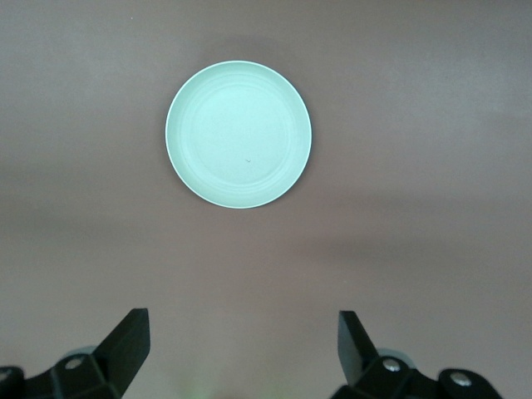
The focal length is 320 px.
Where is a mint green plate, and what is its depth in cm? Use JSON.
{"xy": [238, 137], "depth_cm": 51.8}
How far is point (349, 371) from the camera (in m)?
0.128
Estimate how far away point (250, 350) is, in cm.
62.1
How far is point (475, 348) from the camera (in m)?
0.631
